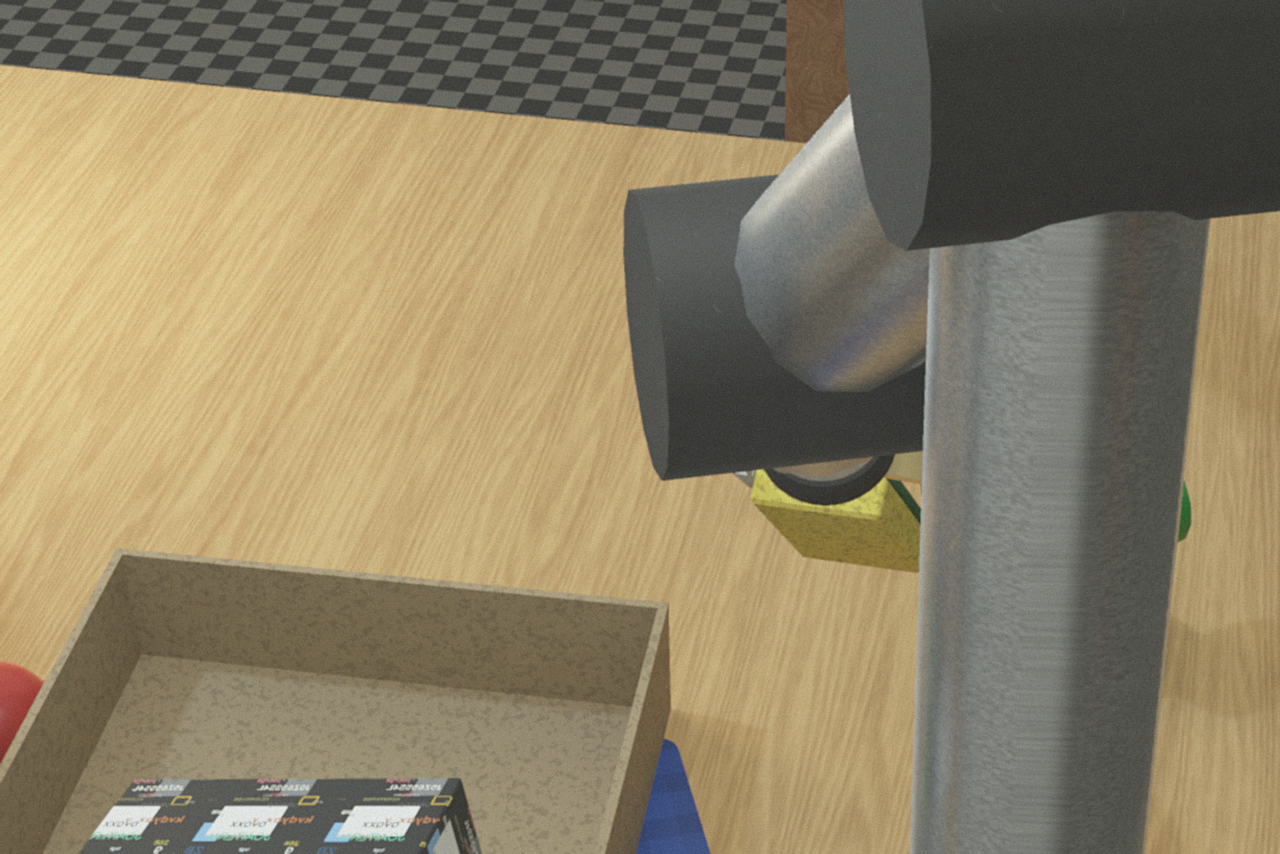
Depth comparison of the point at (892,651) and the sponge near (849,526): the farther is the point at (892,651).
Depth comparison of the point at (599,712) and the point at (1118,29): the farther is the point at (599,712).
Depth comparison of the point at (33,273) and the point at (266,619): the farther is the point at (33,273).
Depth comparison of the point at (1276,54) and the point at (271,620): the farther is the point at (271,620).
